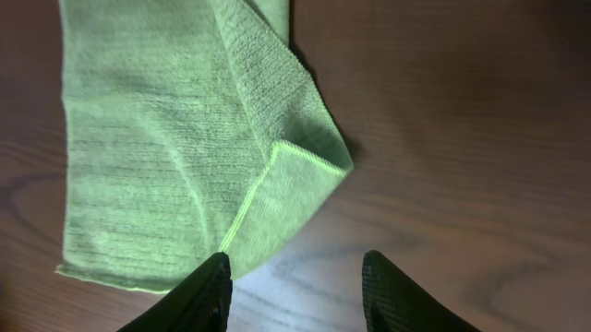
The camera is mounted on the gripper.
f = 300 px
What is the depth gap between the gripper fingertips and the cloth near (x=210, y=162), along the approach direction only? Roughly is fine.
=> 0.16 meters.
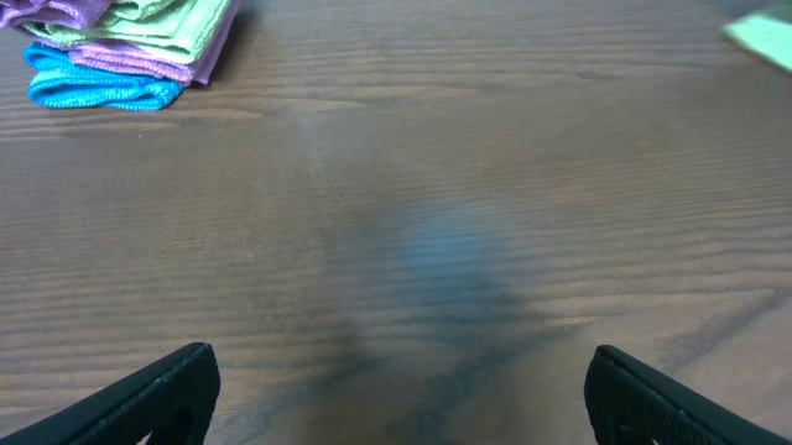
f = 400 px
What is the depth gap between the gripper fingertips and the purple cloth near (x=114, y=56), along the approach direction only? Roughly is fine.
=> 0.21 meters.
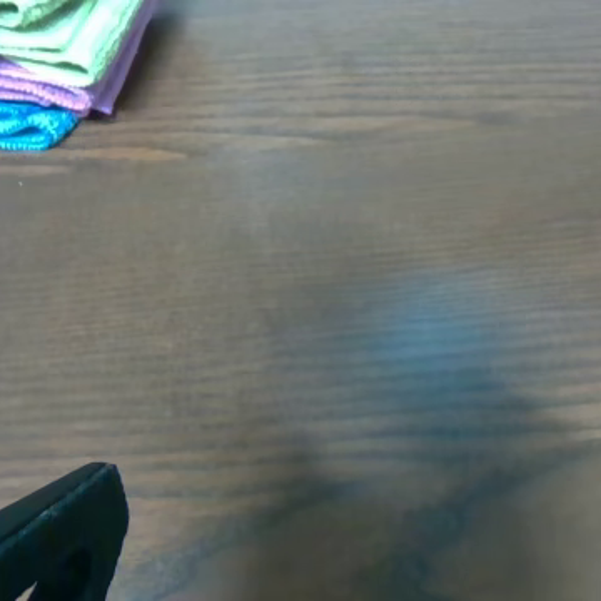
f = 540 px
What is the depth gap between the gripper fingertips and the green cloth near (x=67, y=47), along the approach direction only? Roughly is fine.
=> 0.22 meters.
